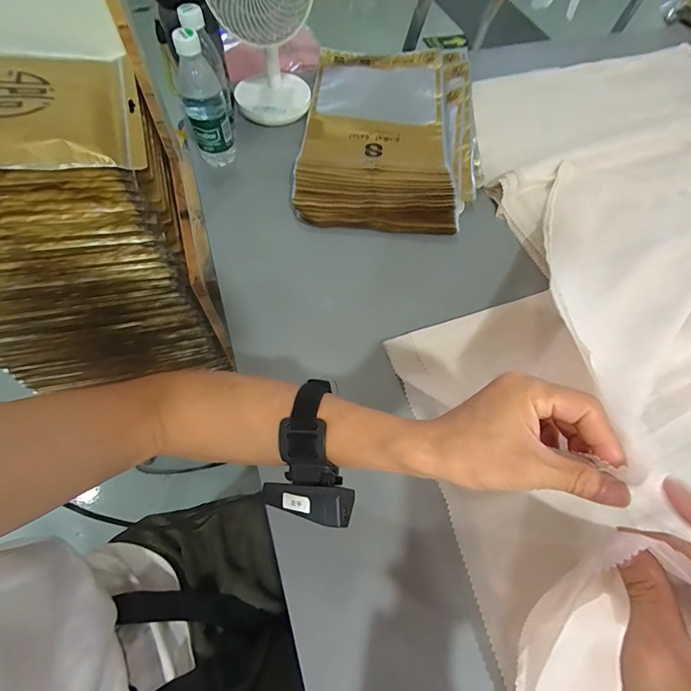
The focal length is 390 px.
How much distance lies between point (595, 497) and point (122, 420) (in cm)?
32.1

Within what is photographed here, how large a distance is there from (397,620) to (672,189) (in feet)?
2.49

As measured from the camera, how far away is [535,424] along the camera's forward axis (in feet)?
0.82

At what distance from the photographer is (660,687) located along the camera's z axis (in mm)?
172

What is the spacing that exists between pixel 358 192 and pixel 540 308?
0.32 metres

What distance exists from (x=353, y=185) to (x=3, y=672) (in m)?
0.62

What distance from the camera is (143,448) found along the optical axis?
0.981 ft

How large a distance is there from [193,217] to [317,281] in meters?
0.22

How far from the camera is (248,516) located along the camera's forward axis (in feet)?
1.80

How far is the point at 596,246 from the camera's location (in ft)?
1.83

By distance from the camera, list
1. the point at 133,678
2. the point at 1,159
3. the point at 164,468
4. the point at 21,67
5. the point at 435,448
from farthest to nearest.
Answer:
the point at 164,468 > the point at 21,67 > the point at 1,159 > the point at 133,678 > the point at 435,448

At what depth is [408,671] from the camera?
35.0 cm

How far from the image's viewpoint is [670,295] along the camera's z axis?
0.51 metres

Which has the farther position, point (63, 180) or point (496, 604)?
point (63, 180)

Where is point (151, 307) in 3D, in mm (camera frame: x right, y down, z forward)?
(-325, -64, 654)

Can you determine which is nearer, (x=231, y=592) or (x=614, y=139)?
(x=231, y=592)

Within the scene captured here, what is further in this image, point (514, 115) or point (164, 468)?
point (164, 468)

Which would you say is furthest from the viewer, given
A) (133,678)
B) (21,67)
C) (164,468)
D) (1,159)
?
(164,468)

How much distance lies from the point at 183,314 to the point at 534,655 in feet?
2.16

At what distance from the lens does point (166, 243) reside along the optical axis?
554 mm

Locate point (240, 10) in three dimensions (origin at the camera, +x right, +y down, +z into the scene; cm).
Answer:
(-15.5, -49.6, 58.7)

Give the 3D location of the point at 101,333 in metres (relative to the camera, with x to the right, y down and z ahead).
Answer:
(-0.416, -0.020, 0.668)

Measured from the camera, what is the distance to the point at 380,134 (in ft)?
2.29
